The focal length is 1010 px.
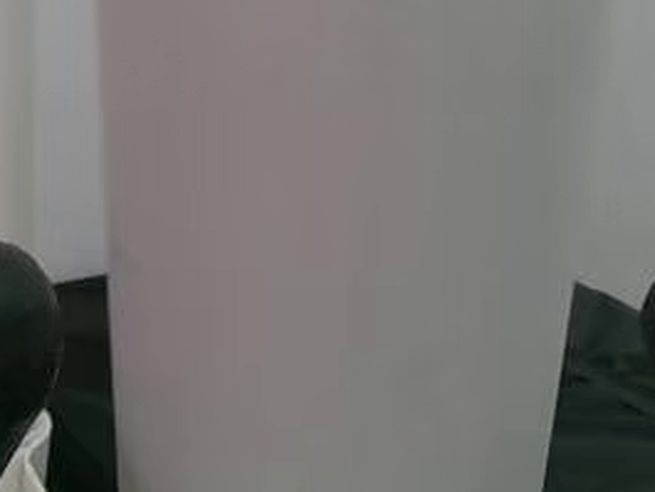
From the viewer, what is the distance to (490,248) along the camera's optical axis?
0.259 ft

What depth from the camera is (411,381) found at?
0.079 m

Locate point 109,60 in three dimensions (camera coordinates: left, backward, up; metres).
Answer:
(0.017, -0.077, 0.014)

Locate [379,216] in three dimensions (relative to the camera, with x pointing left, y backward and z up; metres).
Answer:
(-0.004, -0.073, 0.002)

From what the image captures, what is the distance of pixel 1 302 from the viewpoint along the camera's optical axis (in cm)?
8.6

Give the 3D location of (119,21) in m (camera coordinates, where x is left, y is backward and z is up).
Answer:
(0.016, -0.074, 0.017)

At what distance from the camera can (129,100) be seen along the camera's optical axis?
76 millimetres

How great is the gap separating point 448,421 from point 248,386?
0.017 meters

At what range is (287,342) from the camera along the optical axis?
7.6 centimetres

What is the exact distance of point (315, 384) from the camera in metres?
0.077

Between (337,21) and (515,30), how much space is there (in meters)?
0.013

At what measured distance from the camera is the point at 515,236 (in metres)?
0.080

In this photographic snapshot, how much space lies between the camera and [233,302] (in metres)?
0.076

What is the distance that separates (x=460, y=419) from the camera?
0.275 feet

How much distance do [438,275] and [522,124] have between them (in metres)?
0.013
